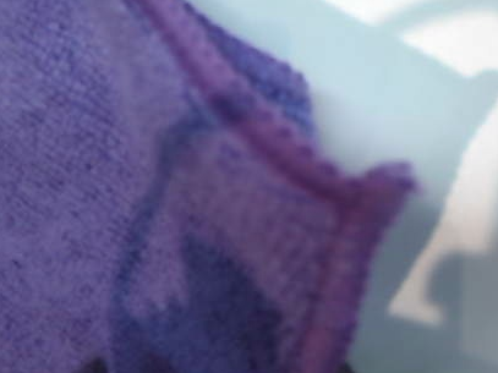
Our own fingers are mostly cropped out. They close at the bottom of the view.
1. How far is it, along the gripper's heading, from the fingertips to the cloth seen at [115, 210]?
Looks like 26 mm.
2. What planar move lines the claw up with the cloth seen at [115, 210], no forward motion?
24 mm left and 11 mm up to line up with the cloth seen at [115, 210].
